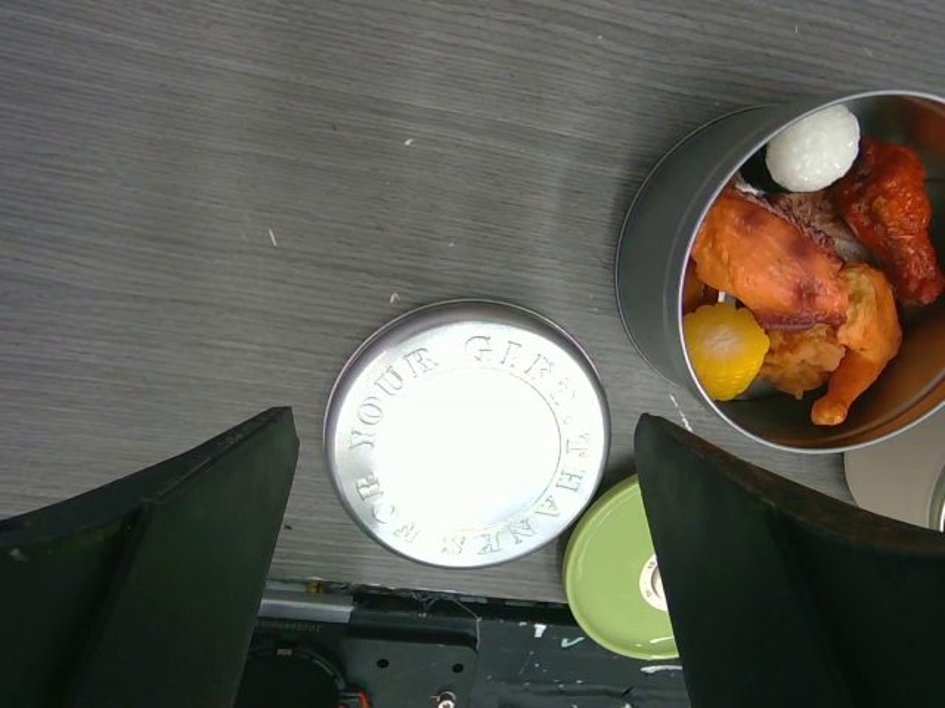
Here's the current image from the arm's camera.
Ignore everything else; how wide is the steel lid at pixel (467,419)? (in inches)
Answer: ~5.1 inches
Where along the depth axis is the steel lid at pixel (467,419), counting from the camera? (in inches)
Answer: ~10.2 inches
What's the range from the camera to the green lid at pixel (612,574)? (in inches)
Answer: ~11.6 inches
